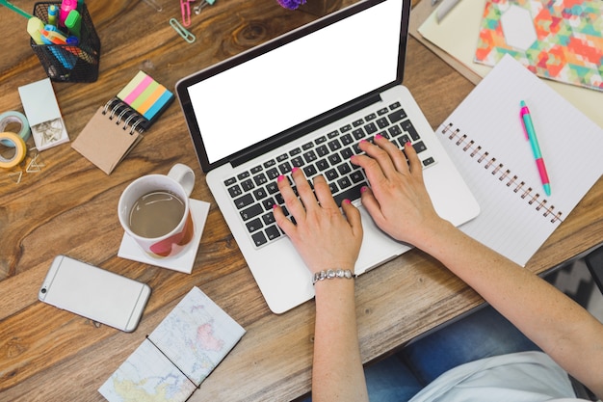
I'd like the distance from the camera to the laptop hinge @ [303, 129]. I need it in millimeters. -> 1078 millimeters.
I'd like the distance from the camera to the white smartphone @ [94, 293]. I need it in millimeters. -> 1030 millimeters.
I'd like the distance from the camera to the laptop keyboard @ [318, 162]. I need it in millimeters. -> 1071 millimeters.
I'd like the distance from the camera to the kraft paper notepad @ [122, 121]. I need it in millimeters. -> 1093 millimeters.
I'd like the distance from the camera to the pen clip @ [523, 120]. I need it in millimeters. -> 1102 millimeters.
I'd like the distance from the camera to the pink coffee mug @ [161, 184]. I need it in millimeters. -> 999 millimeters.
